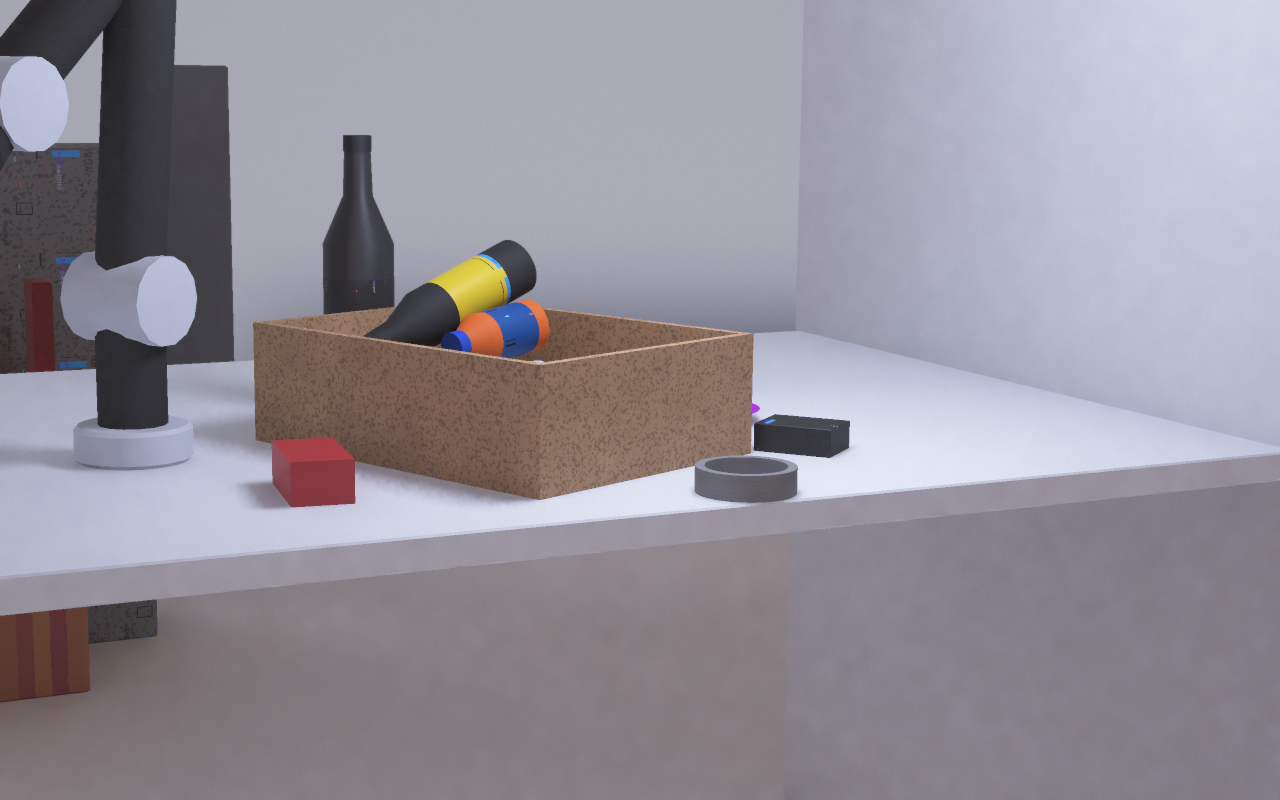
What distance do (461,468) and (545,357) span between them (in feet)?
1.12

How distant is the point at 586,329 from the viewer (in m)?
2.08

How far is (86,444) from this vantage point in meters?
1.84

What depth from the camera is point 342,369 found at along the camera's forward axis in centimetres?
189.4

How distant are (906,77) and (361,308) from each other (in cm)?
87.7

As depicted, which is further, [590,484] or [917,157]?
[917,157]

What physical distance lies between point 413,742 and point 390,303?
1296 millimetres

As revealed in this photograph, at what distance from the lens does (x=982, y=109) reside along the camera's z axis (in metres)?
2.45

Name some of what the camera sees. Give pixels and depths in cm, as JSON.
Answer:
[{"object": "block", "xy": [313, 472], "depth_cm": 169.8}]

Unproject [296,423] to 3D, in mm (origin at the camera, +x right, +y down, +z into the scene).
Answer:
(-339, 23, 1950)

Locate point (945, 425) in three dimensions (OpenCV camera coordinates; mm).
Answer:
(329, 27, 2128)

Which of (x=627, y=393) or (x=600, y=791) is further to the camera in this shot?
(x=600, y=791)

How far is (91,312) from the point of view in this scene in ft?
6.03

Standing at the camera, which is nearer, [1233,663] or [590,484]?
[590,484]

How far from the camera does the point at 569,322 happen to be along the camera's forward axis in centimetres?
209.0

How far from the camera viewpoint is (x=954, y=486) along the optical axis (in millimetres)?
1827

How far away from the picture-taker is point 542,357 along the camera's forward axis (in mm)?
2122

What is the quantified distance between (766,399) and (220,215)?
7.164 ft
